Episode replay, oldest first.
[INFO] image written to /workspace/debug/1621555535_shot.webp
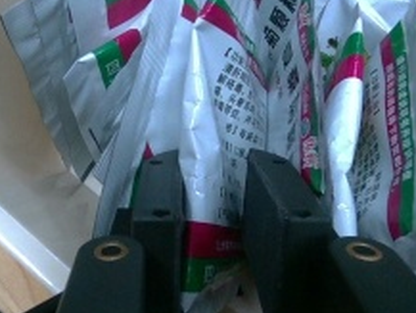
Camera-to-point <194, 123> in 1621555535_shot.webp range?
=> about 3.3 inches
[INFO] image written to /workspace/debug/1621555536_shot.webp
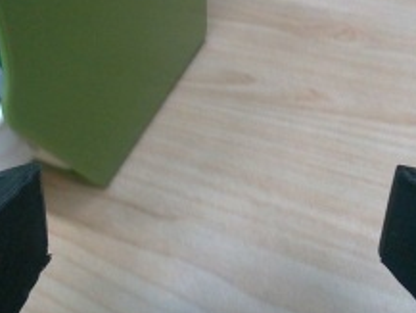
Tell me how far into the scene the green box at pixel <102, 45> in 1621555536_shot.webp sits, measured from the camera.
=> about 5.5 inches
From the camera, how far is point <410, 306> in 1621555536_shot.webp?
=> about 5.7 inches
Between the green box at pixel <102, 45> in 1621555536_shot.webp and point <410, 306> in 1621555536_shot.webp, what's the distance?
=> about 5.4 inches
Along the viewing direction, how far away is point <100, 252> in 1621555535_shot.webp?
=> about 2.7 inches
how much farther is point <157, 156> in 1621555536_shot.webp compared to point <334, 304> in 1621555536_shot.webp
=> about 1.7 inches
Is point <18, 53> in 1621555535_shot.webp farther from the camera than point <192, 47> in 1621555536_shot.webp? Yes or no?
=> no
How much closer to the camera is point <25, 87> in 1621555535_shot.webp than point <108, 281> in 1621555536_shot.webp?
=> 1.5 inches
